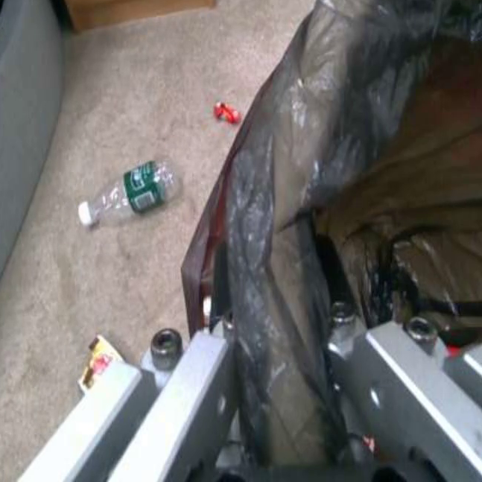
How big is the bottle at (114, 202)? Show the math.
Physical span ~ 18.9 cm
Opposite edges: (80, 220), (174, 173)
Span in pixels = sqrt((174 - 80)**2 + (220 - 173)**2) = 105 px
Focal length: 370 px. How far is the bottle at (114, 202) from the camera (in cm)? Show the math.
Depth = focal length * physical span / span in pixels = 370 * 18.9 / 105 = 66.6 cm
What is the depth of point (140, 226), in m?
0.708
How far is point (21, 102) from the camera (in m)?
0.726
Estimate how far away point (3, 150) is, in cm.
66.7
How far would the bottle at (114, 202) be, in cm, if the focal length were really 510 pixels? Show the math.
Depth = focal length * physical span / span in pixels = 510 * 18.9 / 105 = 91.8 cm
